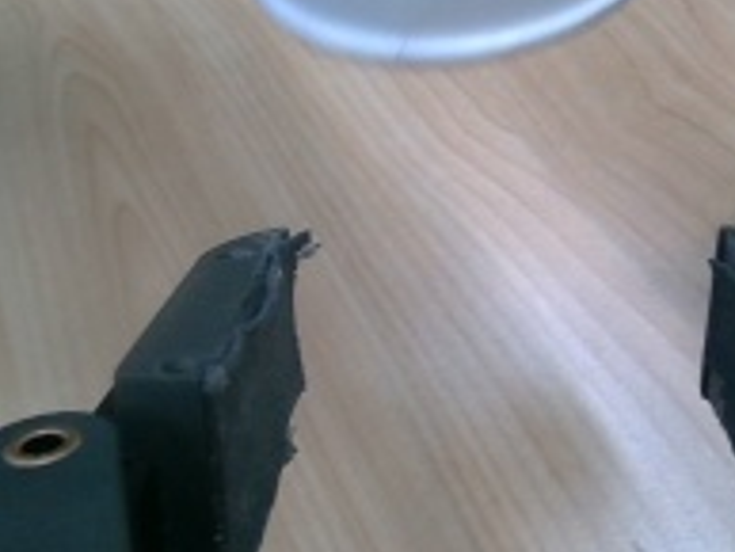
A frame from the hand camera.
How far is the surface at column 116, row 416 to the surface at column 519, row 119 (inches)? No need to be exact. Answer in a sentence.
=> As the crow flies, the surface at column 116, row 416 to the surface at column 519, row 119 is 9in.
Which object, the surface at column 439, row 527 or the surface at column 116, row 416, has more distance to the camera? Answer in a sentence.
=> Comparing how far the surface at column 439, row 527 and the surface at column 116, row 416 are from the camera, the farther is the surface at column 439, row 527.
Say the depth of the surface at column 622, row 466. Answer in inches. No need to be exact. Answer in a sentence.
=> From where the picture was taken, the surface at column 622, row 466 is about 8in away.
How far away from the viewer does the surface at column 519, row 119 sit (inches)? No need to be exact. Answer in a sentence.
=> In camera coordinates, the surface at column 519, row 119 has a depth of 11in.
